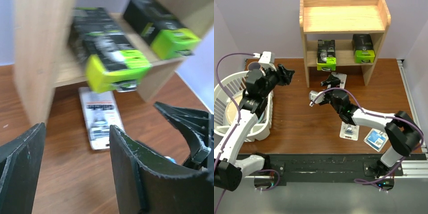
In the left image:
forward distance from fingertips along the tool axis to the card seen at [99, 117]: 9.4 inches
fingertip-to-card seen at [99, 117] lateral offset: 1.7 inches right
